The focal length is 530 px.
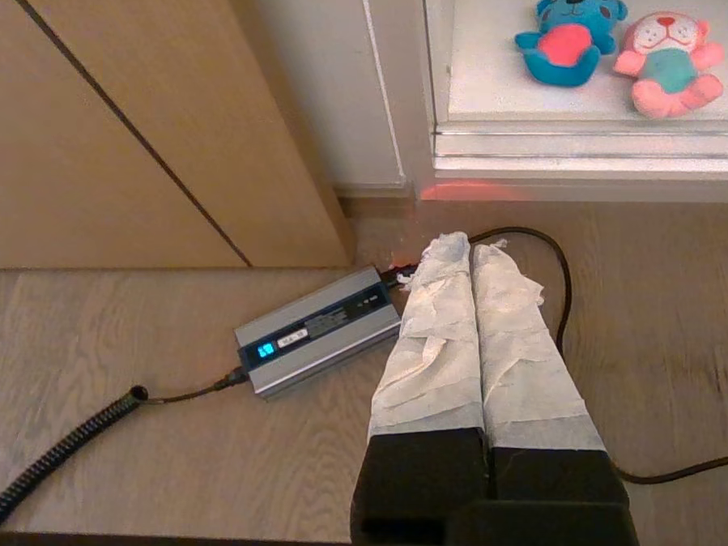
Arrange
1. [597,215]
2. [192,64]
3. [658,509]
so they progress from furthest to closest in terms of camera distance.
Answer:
[597,215] > [658,509] > [192,64]

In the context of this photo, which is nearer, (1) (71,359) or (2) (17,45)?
(2) (17,45)

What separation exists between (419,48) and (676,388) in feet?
1.771

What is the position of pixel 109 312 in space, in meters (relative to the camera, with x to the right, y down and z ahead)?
(-0.398, 0.062, 0.869)

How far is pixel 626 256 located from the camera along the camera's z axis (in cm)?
74.9

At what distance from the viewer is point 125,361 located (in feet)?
2.714

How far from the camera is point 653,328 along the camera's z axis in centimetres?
69.7

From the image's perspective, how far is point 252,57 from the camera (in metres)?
0.451

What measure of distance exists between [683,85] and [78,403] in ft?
3.204

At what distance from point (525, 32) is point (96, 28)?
2.185ft

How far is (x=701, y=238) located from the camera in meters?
0.740

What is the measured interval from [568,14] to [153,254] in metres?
0.714

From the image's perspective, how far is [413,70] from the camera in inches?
23.93

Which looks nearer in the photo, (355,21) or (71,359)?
(355,21)

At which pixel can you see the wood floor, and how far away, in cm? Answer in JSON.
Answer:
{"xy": [704, 319], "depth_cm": 68.9}

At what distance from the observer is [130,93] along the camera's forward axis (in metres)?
0.505

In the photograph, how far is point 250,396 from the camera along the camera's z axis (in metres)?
0.761

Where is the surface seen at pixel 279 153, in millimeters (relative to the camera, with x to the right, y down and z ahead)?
(-87, -125, 565)

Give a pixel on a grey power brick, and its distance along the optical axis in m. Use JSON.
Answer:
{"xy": [317, 329], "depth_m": 0.731}
